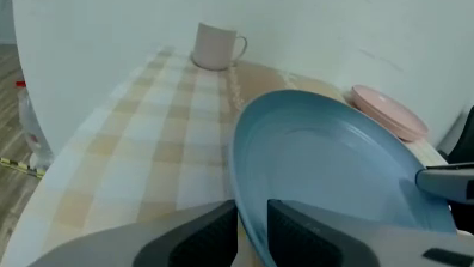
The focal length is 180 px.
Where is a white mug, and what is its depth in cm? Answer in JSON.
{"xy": [213, 52], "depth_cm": 35.6}
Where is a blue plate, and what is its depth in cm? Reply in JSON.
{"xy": [300, 146], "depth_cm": 18.3}
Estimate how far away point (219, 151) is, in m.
0.202
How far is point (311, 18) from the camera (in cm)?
44.5
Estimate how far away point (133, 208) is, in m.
0.121
